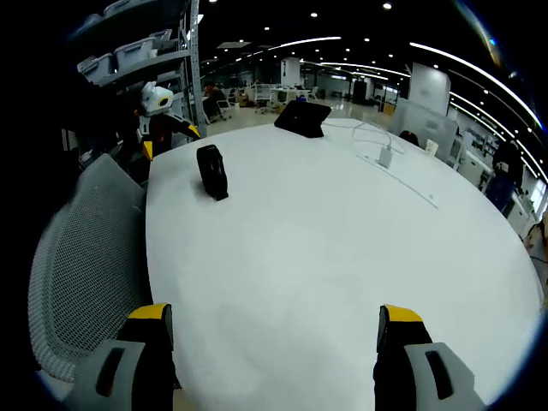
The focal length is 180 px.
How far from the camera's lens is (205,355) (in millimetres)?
137

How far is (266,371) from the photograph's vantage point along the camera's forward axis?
0.129 m

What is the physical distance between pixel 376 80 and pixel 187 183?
6.423m

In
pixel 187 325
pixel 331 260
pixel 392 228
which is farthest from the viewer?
pixel 392 228

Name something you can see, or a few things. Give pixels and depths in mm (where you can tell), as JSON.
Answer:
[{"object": "tape measure", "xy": [211, 171], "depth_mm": 319}, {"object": "grey mesh chair", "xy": [81, 258]}]

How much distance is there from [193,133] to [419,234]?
1.750ft

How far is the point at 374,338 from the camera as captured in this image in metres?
0.143

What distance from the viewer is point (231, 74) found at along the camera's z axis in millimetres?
4140

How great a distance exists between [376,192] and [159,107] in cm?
52.0

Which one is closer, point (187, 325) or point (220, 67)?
point (187, 325)

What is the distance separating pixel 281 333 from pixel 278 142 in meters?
0.495

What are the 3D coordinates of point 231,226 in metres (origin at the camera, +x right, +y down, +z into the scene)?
(-0.068, 0.014, 0.272)

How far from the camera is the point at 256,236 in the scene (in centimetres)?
25.5

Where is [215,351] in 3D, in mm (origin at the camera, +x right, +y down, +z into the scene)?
(-62, 139, 142)

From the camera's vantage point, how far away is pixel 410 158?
48.2 cm

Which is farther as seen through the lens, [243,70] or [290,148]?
[243,70]

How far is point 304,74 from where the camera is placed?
449.7 centimetres

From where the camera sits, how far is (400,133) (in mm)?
856
